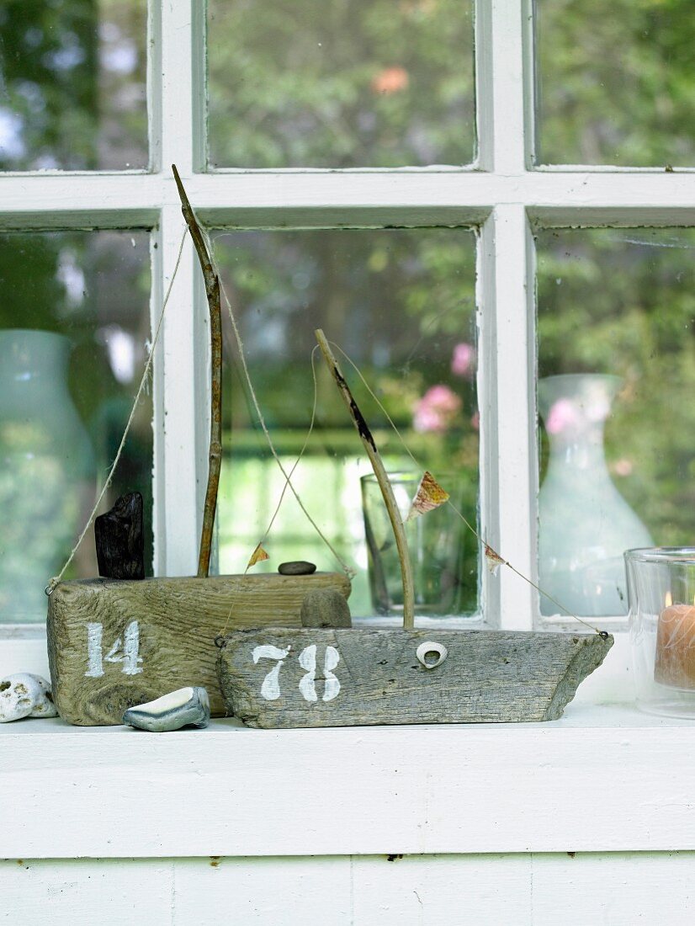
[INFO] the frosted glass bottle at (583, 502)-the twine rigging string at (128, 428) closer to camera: twine rigging string
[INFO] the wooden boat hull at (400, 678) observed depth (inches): 36.0
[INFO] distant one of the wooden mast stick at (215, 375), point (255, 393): point (255, 393)
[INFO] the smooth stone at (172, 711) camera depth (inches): 35.7
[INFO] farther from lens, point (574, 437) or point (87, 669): point (574, 437)
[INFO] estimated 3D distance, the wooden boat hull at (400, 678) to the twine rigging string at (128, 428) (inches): 10.0
